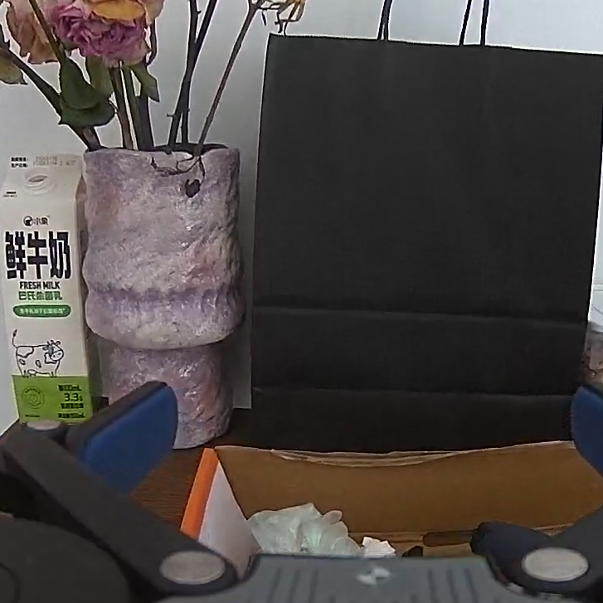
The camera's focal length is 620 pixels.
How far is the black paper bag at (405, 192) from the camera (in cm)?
45.1
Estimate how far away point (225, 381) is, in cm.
50.0
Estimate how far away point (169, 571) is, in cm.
5.8
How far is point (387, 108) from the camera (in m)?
0.44
